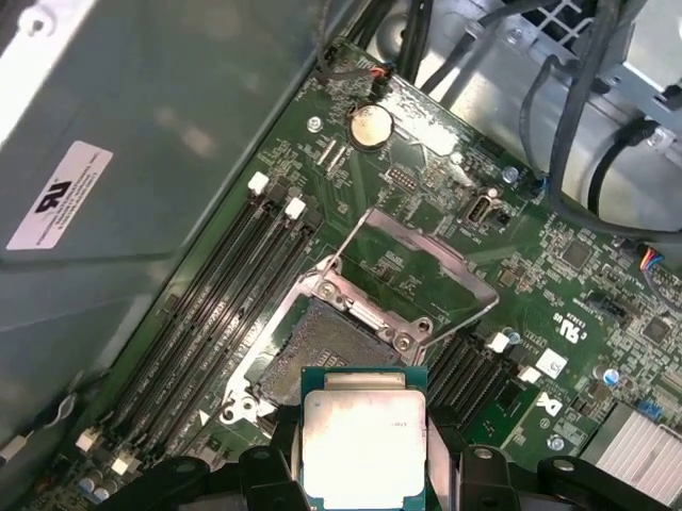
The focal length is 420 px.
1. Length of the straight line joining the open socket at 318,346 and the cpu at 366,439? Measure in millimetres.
I'd say 76 millimetres.
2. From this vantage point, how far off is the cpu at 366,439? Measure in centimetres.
14.1 centimetres.
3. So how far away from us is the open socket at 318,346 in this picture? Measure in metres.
Its depth is about 0.212 metres.
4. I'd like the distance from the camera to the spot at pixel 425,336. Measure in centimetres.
About 20.0 centimetres.
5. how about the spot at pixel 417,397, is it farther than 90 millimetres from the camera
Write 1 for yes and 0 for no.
1
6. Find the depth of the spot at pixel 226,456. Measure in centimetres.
Approximately 21.6 centimetres.
